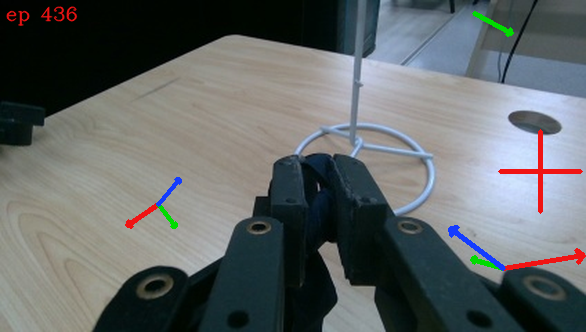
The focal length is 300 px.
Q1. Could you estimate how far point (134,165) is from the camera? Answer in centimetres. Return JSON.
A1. {"value_cm": 32.2}

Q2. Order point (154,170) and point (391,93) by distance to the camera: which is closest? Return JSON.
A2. {"value": "point (154,170)"}

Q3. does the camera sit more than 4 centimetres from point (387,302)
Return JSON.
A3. {"value": true}

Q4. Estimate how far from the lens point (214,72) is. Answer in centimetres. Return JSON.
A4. {"value_cm": 49.1}

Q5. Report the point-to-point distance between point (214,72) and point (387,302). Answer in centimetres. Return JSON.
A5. {"value_cm": 48.1}

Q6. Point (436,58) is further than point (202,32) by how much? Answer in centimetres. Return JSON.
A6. {"value_cm": 69.3}

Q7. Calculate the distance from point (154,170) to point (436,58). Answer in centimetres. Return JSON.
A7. {"value_cm": 219.0}

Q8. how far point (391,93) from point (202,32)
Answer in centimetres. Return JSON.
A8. {"value_cm": 119.4}

